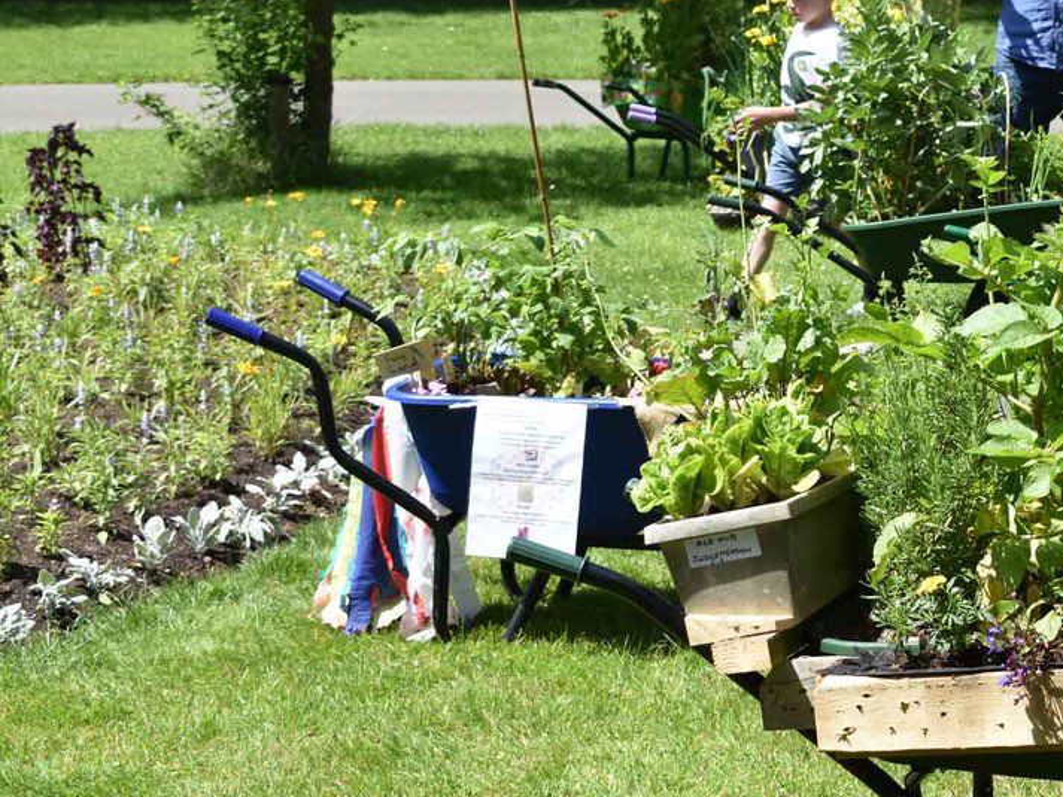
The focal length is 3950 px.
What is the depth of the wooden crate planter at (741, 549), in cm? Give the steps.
Endpoints: (674, 588), (867, 537)
Actual size ~ 31.0 cm
Size in the image = sqrt((867 - 674)**2 + (588 - 537)**2) = 200 px
Distance from the camera = focal length * actual size / size in the image = 3950 * 31.0 / 200 = 612.2 cm
